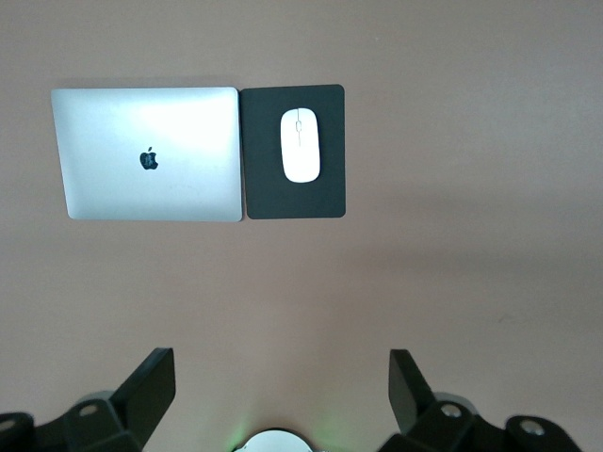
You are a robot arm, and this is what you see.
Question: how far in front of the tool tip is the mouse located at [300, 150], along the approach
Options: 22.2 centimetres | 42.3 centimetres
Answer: 42.3 centimetres

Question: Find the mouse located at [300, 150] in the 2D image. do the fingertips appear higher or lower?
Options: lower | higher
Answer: lower

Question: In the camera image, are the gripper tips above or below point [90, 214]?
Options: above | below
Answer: below

